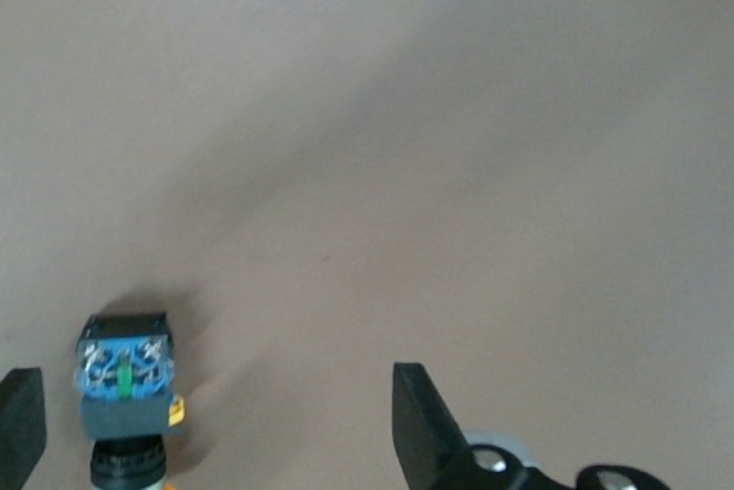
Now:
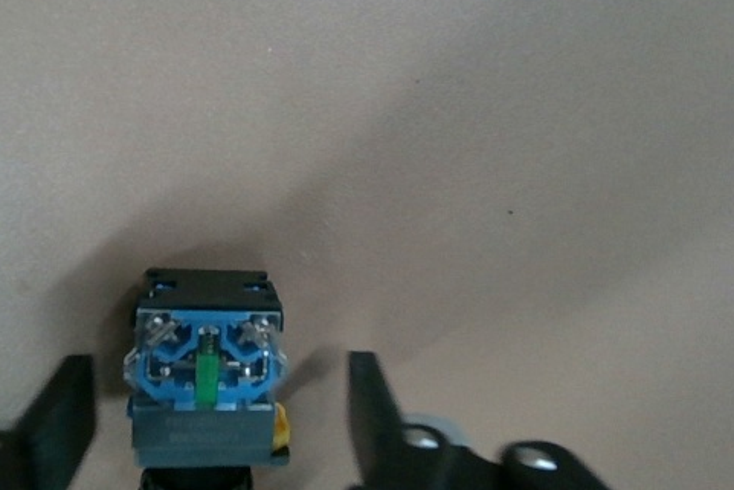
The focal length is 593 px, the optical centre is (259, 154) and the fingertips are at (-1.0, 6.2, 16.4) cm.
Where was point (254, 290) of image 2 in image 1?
[155, 323]
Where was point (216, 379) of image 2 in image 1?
[130, 382]
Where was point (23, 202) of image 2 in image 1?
[4, 281]
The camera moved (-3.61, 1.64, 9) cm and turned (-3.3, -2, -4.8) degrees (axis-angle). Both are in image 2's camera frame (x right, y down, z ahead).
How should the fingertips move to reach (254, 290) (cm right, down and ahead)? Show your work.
Same point in image 1: (155, 323)
Lens distortion: small
Without the rotation = (155, 323) rotated by (3.3, 2, 4.8) degrees = (165, 278)
Shift in x = 165 - 254 = -89 px
Pixels from centre = 165 - 259 = -94 px
Depth = (focal length * move right - pixels from centre * move ahead) / shift = (593 * (-3.61) - (-94) * 9) / (-89) = (-2140.73 - (-846)) / (-89) = -1294.73 / (-89) = 14.5 cm
Right of the camera = (x - centre x) * depth / focal length = (254 - 259) * 14.5 / 593 = -0.1 cm
Down from the camera = (y - centre y) * depth / focal length = (290 - 154) * 14.5 / 593 = 3.3 cm
Offset = (right, down, depth) - fingertips = (-0.1, 3.3, 14.5) - (-1.0, 6.2, 16.4) = (0.9, -2.9, -1.9) cm
Would the fingertips close on that exact spot? no
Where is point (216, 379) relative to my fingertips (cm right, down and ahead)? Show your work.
Same point in image 1: (130, 382)
Lens distortion: small
Without the rotation = (130, 382) rotated by (3.3, 2, 4.8) degrees = (137, 332)
Shift in x = 137 - 216 = -79 px
Pixels from centre = 137 - 259 = -122 px
Depth = (focal length * move right - pixels from centre * move ahead) / shift = (593 * (-3.61) - (-122) * 9) / (-79) = (-2140.73 - (-1098)) / (-79) = -1042.73 / (-79) = 13.2 cm
Right of the camera = (x - centre x) * depth / focal length = (216 - 259) * 13.2 / 593 = -1.0 cm
Down from the camera = (y - centre y) * depth / focal length = (379 - 154) * 13.2 / 593 = 5.0 cm
Offset = (right, down, depth) - fingertips = (-1.0, 5.0, 13.2) - (-1.0, 6.2, 16.4) = (0.0, -1.2, -3.2) cm
Would the fingertips close on that exact spot? maybe
